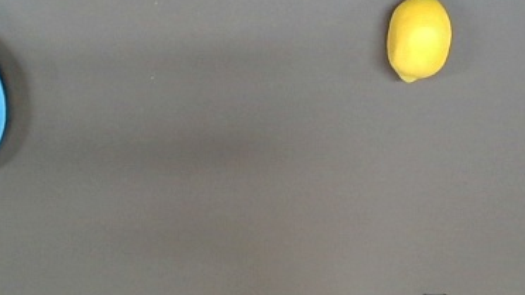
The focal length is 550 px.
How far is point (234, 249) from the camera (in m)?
0.663
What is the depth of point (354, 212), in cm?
64.6
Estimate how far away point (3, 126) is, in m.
0.607
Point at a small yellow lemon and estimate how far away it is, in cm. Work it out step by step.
Location: (421, 34)
Endpoints: (387, 38), (450, 38)
Size in pixels = 450 - 387 = 63 px
Actual size ≈ 6.2 cm
Distance = focal length · actual size / size in pixels = 550 · 6.2 / 63 = 54.1 cm
